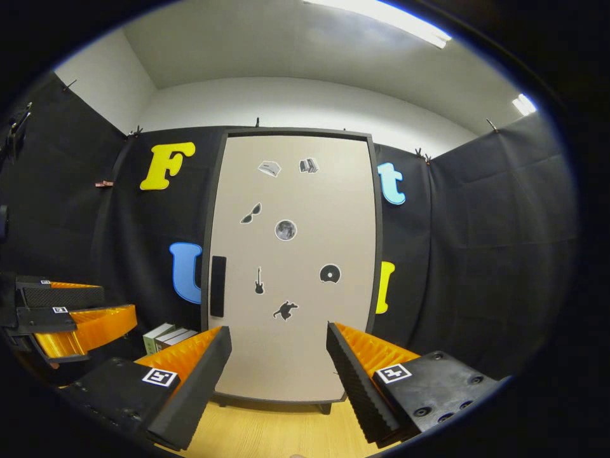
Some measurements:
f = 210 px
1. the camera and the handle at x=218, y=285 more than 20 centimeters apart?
Yes.
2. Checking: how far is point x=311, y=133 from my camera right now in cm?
46.1 centimeters.
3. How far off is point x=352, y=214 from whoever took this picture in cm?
42.7 centimeters.
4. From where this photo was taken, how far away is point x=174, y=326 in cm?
66.3 centimeters.
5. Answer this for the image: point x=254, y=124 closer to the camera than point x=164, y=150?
No.
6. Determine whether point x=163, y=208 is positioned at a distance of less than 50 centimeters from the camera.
No.
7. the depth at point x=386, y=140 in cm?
118.6 centimeters.
